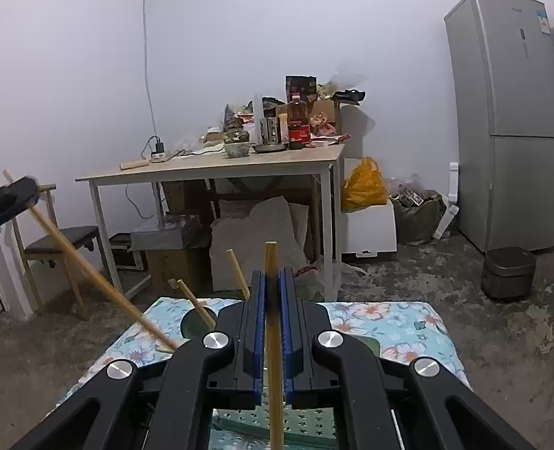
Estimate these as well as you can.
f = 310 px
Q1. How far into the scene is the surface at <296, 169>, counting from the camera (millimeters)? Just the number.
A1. 1048

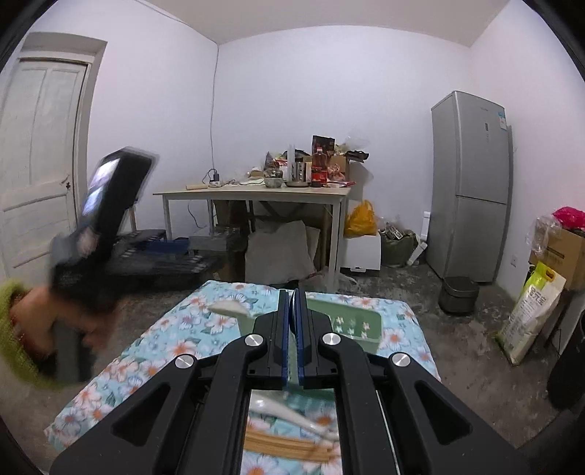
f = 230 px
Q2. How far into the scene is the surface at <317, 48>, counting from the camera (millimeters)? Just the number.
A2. 1842

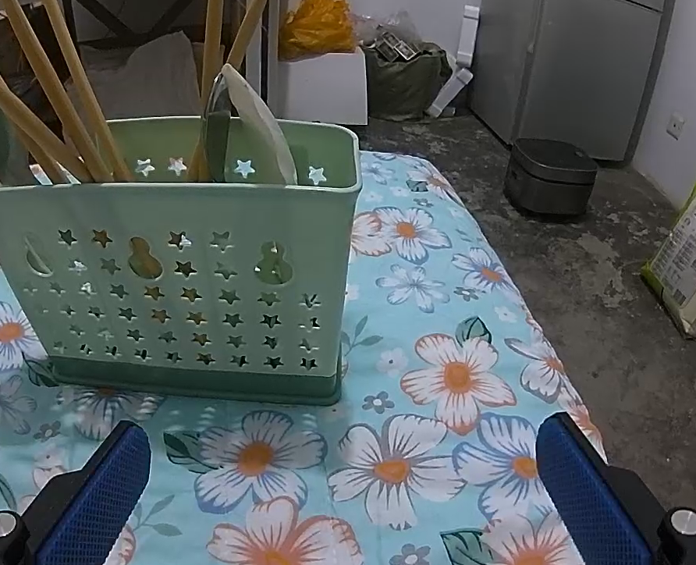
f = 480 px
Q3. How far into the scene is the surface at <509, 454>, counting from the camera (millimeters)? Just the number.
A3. 237

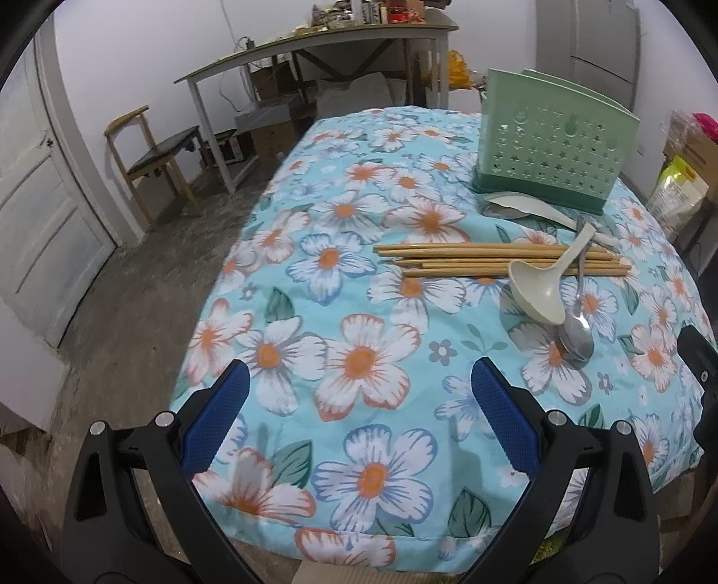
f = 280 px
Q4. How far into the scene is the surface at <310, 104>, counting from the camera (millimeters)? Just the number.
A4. 1236

